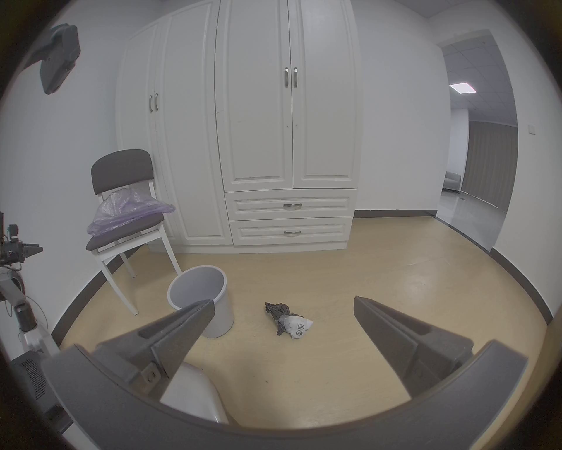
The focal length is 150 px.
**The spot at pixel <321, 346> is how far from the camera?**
483 mm

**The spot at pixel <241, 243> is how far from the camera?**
1002 mm

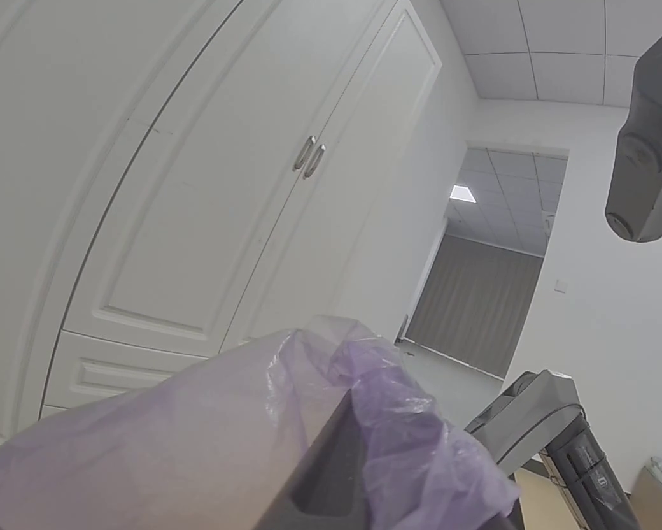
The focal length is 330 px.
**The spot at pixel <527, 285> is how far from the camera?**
5483 mm

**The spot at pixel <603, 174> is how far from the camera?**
1884 mm

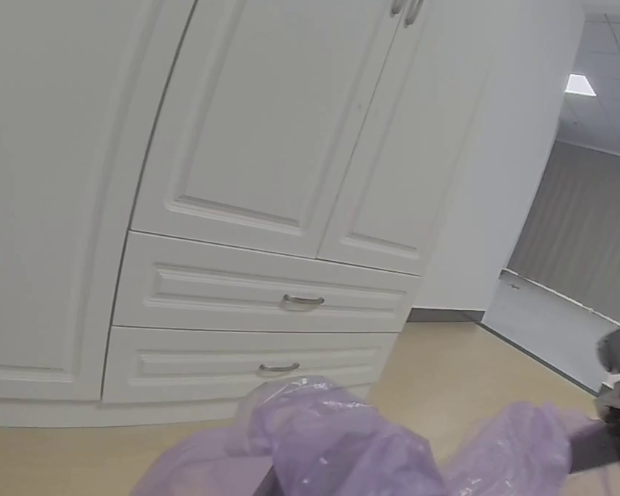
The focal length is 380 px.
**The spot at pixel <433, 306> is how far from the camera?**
2190 mm

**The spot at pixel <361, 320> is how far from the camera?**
999 mm

